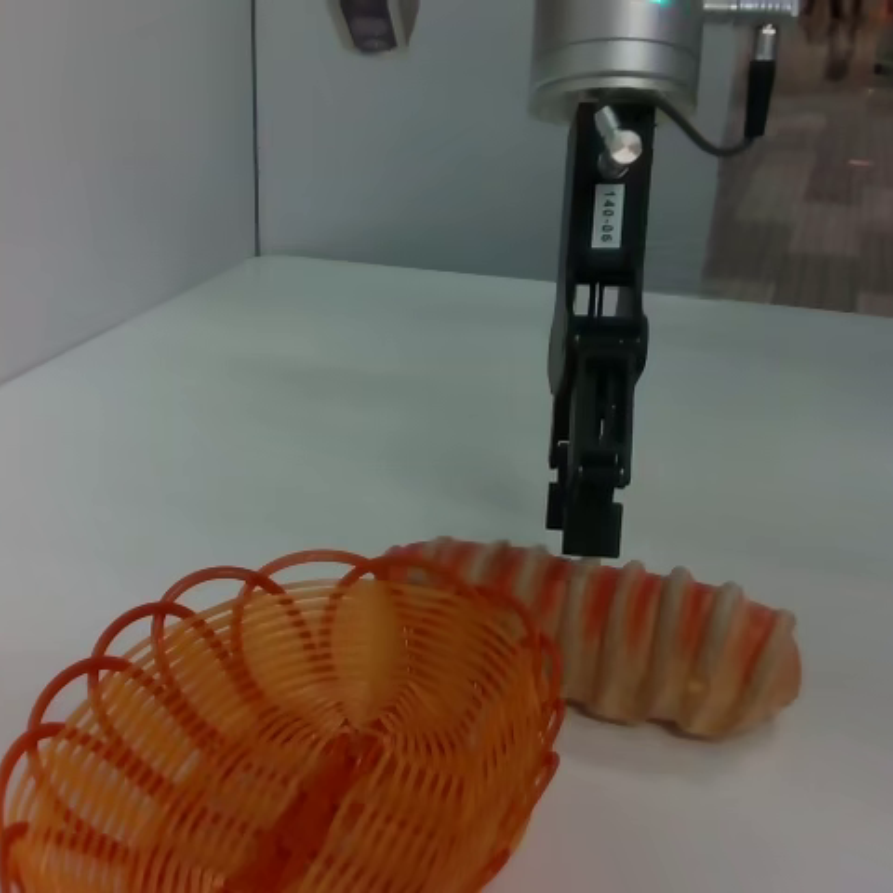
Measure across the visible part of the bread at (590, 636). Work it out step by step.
True span ≈ 4.9 cm
Edge pixels: (577, 707), (605, 564)
Span in the image = sqrt((605 - 577)^2 + (707 - 564)^2) = 146 px
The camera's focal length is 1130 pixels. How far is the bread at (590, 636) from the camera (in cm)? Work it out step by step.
Distance = focal length * true span / span in the image = 1130 * 4.9 / 146 = 37.9 cm
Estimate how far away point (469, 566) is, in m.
0.390
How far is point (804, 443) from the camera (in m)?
0.565
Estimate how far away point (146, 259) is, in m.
0.754
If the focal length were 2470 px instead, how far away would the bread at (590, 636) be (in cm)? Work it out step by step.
Distance = focal length * true span / span in the image = 2470 * 4.9 / 146 = 82.9 cm
